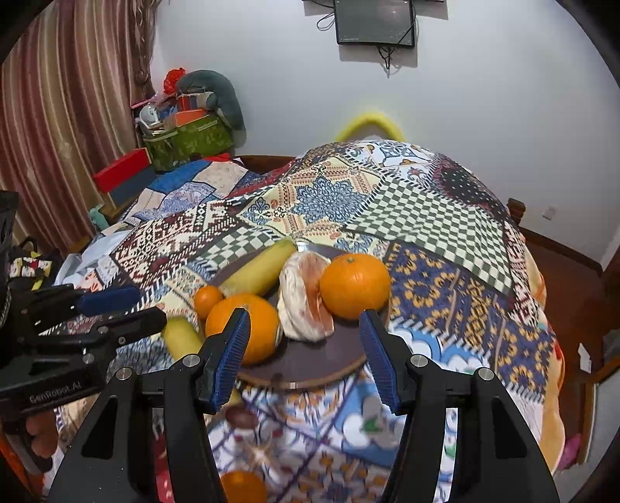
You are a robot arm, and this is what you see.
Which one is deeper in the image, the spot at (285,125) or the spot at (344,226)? The spot at (285,125).
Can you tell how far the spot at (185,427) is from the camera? 0.048m.
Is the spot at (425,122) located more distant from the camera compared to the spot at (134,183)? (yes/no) Yes.
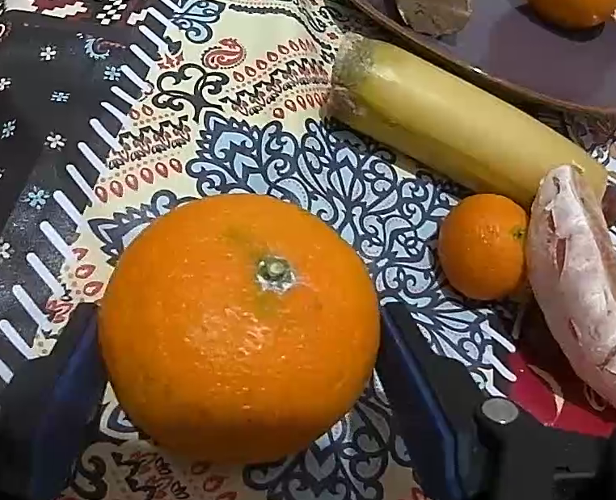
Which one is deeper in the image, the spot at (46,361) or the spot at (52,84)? The spot at (52,84).
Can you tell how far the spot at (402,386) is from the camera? 0.098m.
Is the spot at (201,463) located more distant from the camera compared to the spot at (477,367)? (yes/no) No.
